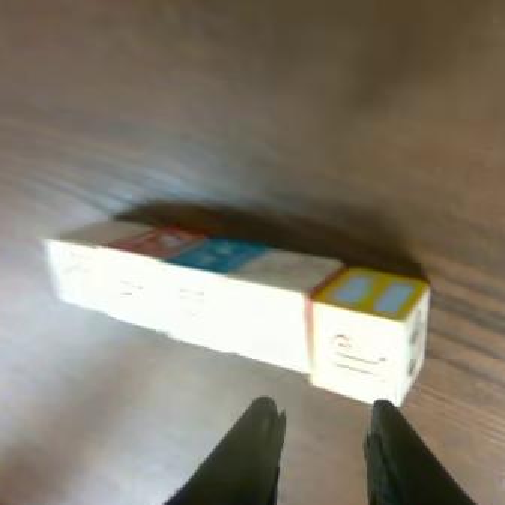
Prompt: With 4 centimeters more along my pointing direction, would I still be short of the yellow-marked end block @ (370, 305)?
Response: Yes.

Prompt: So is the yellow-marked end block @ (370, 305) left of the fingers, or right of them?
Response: right

